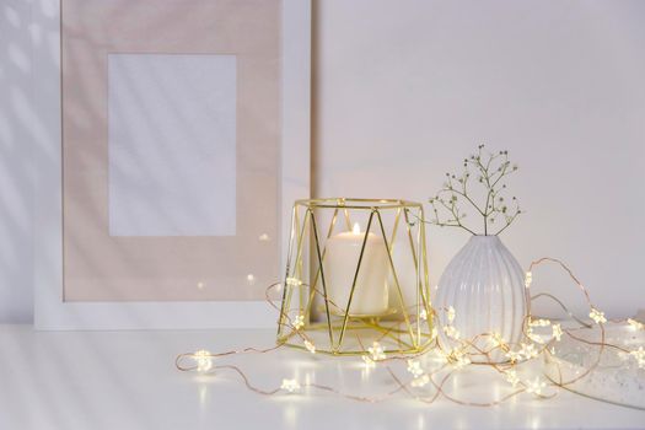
- Looking at this photo, what's the depth of the gold geometric candle holder in inches? Answer in JSON.
- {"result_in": 43.7}
- Give me the range from the camera to the white candle. (Unit: inches) Answer in JSON.
- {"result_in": 44.6}
- Between the white ceramic vase and the dried baby's breath sprig, which is nearer the lens? Answer in JSON.
- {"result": "white ceramic vase"}
- How far from the camera would you say the spot at (420, 7) is in inches? Answer in JSON.
- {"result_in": 47.8}
- Estimate how far from the lens the spot at (364, 306) is. (Unit: inches) Answer in JSON.
- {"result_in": 44.5}
- Is the spot at (198, 114) less than 90in out from the lens? Answer in JSON.
- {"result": true}
